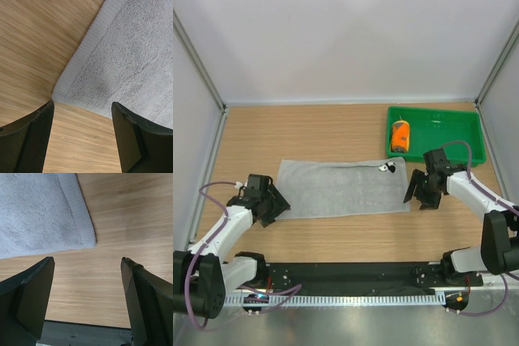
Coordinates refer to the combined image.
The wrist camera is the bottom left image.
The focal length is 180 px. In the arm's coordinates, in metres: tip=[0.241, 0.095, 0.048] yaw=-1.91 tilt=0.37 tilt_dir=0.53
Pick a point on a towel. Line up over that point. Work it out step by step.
Towel: at (5, 198)
Going straight down, the gripper lands at: (96, 237)
Error right in the picture ~ -0.096 m
Error up in the picture ~ 0.031 m
Picture right, in the arm's axes = (cos(yaw), sin(yaw)) = (cos(-1.91), sin(-1.91)) = (-0.333, -0.943)
Picture up, in the arm's axes = (-sin(yaw), cos(yaw)) = (0.943, -0.333)
Move = error right * picture right + error up * picture up = -0.096 * (-0.333, -0.943) + 0.031 * (0.943, -0.333) = (0.061, 0.080) m
Target = tip + move = (0.241, 0.095) + (0.061, 0.080) = (0.302, 0.175) m
Length of the move = sqrt(0.061**2 + 0.080**2) = 0.101 m
Already lined up (within 0.02 m)? 0.101 >= 0.02, so no
